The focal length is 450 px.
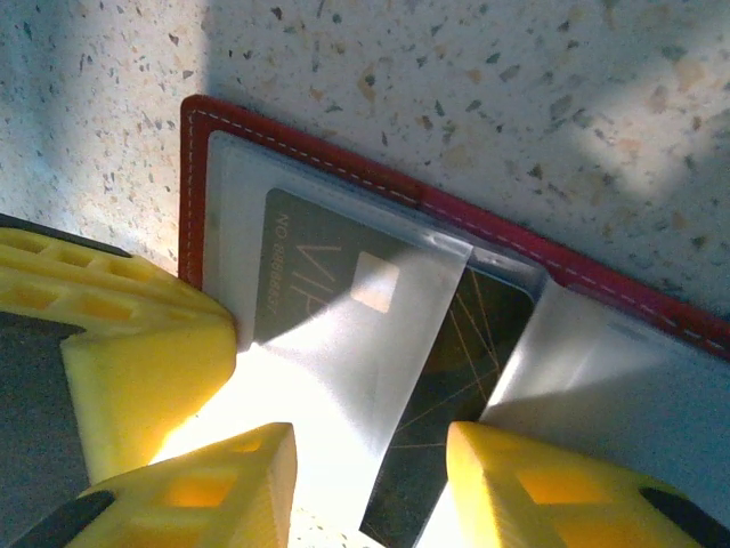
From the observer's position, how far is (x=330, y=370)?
10.1 centimetres

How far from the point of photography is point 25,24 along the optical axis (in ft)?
0.414

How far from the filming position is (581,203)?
68 mm

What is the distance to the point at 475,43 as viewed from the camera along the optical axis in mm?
67

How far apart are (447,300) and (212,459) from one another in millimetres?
48

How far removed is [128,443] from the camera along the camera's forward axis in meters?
0.085

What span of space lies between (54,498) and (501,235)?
0.304ft

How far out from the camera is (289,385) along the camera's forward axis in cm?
11.2

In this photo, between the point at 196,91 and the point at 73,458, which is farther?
the point at 196,91

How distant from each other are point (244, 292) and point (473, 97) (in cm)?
6.7

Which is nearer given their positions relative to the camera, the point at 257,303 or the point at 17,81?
the point at 257,303

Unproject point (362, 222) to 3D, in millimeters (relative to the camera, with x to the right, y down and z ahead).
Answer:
(-1, -10, 82)

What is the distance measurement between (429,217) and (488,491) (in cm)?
4.5

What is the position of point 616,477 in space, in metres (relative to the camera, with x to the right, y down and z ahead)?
(0.037, 0.029, 0.065)

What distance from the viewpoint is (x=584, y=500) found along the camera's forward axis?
0.066 meters

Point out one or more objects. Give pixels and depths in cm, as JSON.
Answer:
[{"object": "dark credit card", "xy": [485, 344], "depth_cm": 7.9}]

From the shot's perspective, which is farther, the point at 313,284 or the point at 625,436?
the point at 313,284

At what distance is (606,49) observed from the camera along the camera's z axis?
0.059 meters
